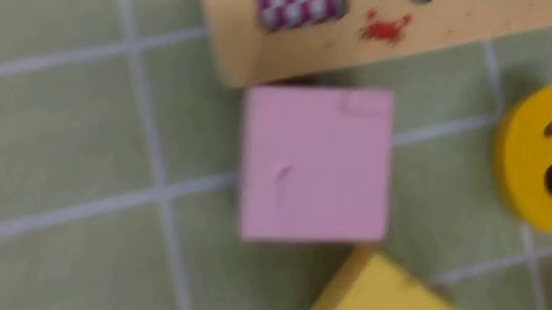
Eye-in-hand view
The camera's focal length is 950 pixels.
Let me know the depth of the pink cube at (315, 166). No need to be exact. 24 centimetres
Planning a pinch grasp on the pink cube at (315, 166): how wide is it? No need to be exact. 4 centimetres
